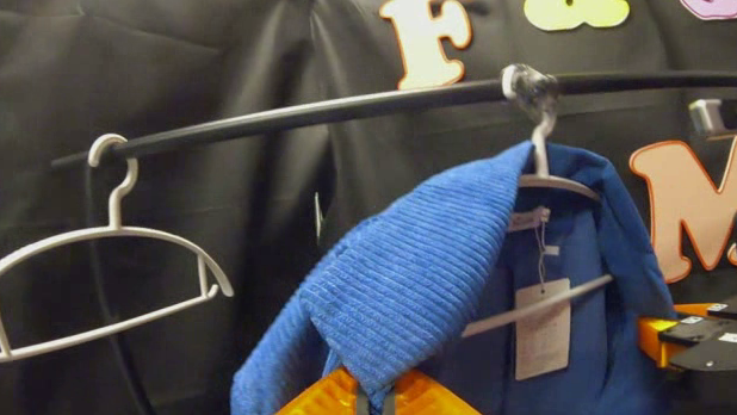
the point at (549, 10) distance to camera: 61.2 cm
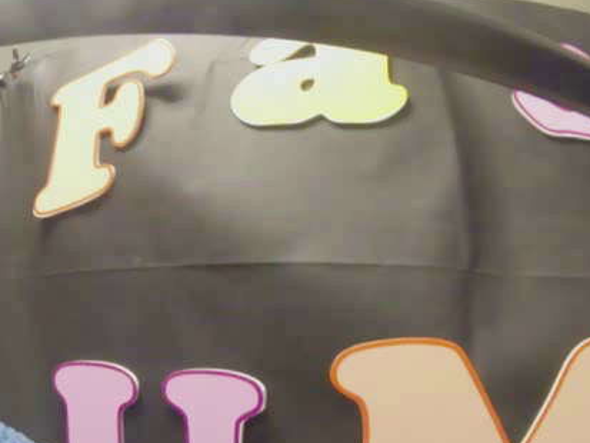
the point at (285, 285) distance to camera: 45.6 cm
